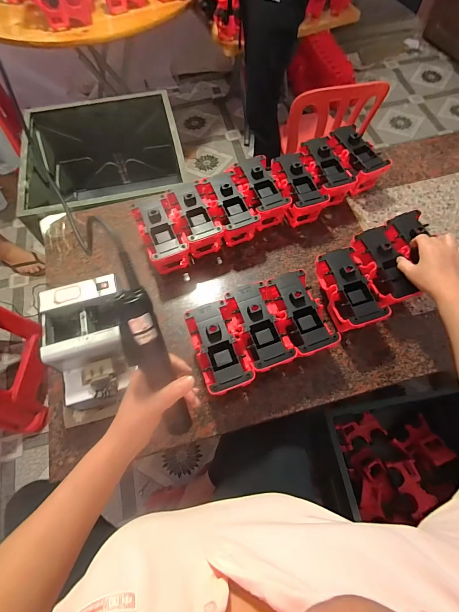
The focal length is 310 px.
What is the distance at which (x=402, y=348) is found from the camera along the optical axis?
0.605 metres

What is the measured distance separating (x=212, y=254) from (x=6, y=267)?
1.412 m

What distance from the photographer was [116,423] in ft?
1.141

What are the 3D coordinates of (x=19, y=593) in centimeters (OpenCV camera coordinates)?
(-19.6, 26.8, 28.5)

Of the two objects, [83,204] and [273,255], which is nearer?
[273,255]

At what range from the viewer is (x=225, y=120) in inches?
81.50

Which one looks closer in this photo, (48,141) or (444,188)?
(444,188)

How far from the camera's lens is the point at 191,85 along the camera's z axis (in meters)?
2.242

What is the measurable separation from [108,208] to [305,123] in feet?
2.947

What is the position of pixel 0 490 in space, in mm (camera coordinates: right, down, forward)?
(-840, 677, 1121)

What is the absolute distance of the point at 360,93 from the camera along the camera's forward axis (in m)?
1.109

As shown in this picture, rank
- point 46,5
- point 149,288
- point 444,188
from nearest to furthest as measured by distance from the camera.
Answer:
point 149,288
point 444,188
point 46,5

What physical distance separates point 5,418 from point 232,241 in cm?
100.7

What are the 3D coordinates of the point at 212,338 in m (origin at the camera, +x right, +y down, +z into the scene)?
(-0.029, 0.056, 0.520)

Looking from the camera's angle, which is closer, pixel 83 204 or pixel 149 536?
pixel 149 536

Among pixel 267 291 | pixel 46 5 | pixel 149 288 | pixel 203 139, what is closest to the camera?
pixel 267 291

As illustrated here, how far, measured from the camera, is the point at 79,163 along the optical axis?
3.803 feet

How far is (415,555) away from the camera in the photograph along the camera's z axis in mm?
228

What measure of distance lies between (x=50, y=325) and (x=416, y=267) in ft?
2.038

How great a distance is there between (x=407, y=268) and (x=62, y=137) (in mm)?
1166

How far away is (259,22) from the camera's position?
1.022 metres

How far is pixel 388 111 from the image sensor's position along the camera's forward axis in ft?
6.764

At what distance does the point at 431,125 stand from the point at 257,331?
7.414 feet
